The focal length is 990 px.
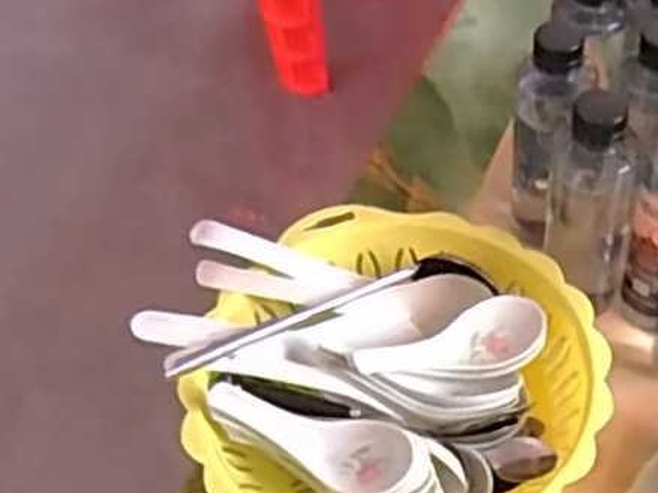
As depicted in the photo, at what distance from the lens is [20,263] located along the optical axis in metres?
1.465

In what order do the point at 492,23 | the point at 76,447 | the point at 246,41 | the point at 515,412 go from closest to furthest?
the point at 515,412 → the point at 492,23 → the point at 76,447 → the point at 246,41

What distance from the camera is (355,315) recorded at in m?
0.640

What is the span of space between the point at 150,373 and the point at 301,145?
497mm

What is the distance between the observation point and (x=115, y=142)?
5.602 ft

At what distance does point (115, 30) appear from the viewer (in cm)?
181.0

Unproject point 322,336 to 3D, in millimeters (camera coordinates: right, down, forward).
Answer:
(-3, 57, 633)

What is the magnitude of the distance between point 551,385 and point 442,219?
0.445ft

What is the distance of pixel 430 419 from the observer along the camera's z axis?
1.934 ft

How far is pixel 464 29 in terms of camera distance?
90.1 cm

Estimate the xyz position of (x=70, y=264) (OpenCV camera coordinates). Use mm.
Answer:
(-347, 26, 1419)

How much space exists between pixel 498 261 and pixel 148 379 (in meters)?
0.738

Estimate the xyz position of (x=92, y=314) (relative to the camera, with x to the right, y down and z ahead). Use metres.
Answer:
(-0.305, 0.091, 1.362)

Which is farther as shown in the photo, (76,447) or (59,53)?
(59,53)

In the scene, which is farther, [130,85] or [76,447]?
[130,85]

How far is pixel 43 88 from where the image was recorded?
1.782 m

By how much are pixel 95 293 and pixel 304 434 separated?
85.5 cm

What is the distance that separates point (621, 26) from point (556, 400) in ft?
0.865

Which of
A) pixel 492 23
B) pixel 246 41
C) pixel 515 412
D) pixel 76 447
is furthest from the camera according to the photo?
pixel 246 41

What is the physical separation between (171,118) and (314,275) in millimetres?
1120

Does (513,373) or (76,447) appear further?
(76,447)

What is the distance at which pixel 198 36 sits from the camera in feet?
5.833

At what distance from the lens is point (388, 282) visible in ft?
2.126
